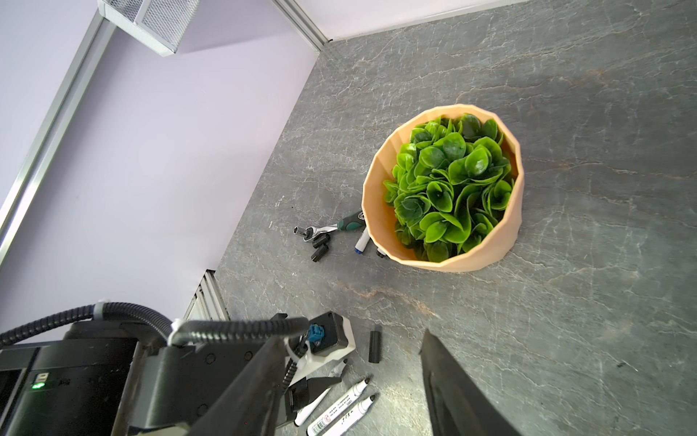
So if I just push forward from here, do I pass within 40 millimeters of the ratchet wrench at <354, 221>? (yes/no)

No

Estimate the straight-line distance from the gripper tips to the white pen at <345, 402>.

285 millimeters

Tell me how much farther the gripper must advance to line up with the ratchet wrench at <354, 221>.

281 millimeters

